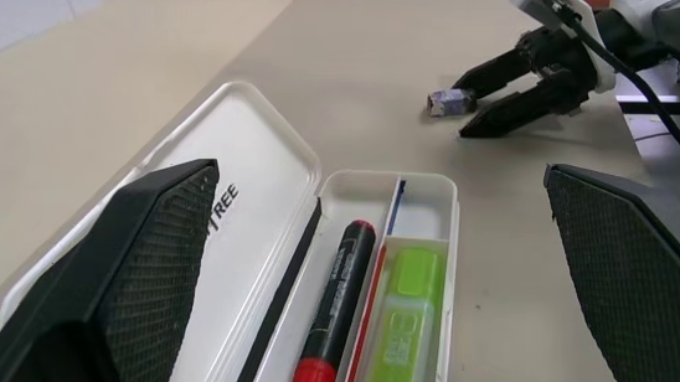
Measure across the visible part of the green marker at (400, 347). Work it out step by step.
Actual span ≈ 2.4 cm
Edge pixels: (375, 342), (427, 353)
Span in pixels = √((427 - 375)² + (353 - 342)²) = 53 px
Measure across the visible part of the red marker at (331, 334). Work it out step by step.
Actual span ≈ 1.8 cm
Edge pixels: (310, 327), (346, 339)
Span in pixels = √((346 - 310)² + (339 - 327)²) = 38 px
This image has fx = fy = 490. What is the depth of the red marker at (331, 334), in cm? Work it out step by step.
Depth = focal length × actual span / span in pixels = 490 × 1.8 / 38 = 23.2 cm
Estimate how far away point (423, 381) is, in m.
0.215
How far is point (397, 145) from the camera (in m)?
0.376
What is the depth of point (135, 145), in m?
0.417
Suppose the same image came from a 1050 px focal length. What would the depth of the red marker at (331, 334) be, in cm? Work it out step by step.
Depth = focal length × actual span / span in pixels = 1050 × 1.8 / 38 = 49.7 cm
